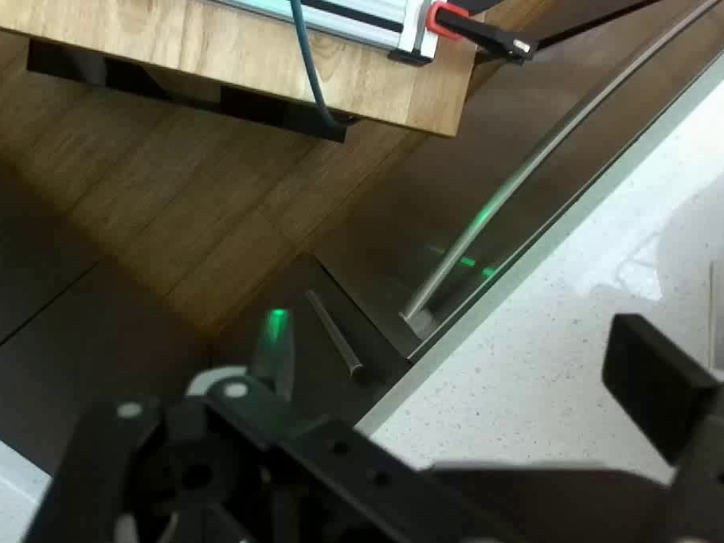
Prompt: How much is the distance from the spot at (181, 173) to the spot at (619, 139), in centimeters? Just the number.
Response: 100.3

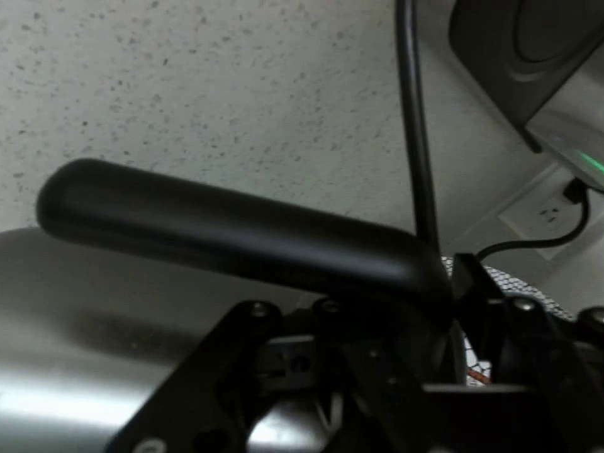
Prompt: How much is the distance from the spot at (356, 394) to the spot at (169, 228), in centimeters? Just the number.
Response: 6.0

